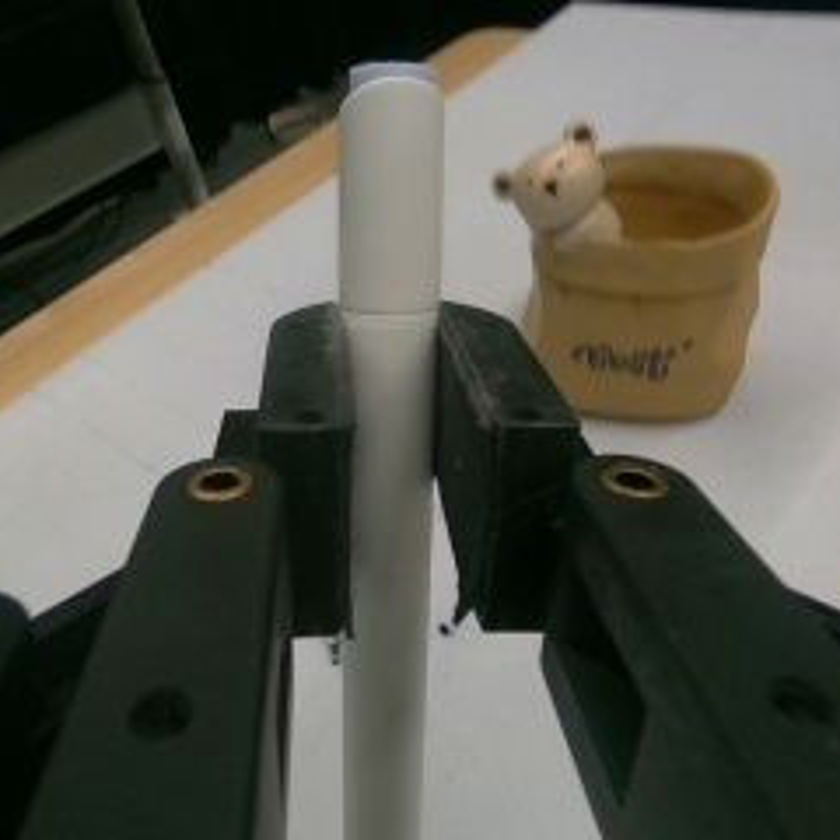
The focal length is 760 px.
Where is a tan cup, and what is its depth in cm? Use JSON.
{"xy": [642, 306], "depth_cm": 24.4}
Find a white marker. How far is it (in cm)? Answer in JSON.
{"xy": [393, 103], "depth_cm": 8.8}
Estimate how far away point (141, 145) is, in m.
1.72
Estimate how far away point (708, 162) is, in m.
0.27
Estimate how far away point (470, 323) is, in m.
0.10
